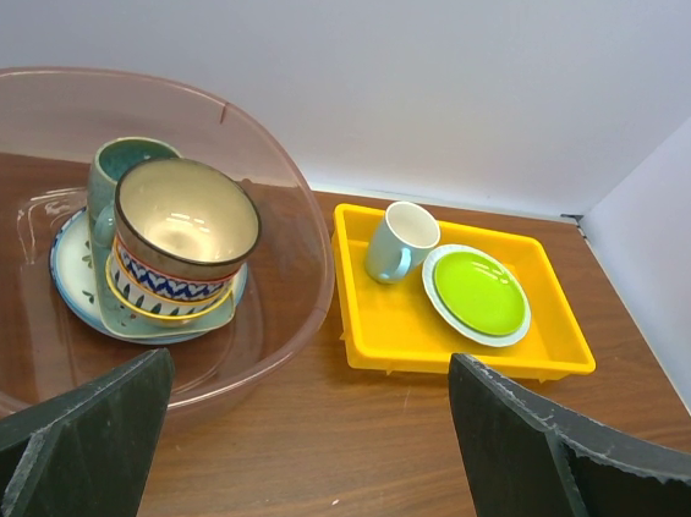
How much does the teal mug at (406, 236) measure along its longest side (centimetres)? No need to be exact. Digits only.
12

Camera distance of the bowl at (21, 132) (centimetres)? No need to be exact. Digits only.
55

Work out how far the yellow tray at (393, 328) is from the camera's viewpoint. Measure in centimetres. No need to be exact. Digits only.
66

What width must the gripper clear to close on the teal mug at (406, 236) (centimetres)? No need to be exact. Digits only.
8

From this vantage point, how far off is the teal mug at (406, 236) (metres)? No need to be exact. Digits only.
0.66

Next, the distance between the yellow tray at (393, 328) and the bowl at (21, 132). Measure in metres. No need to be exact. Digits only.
0.52

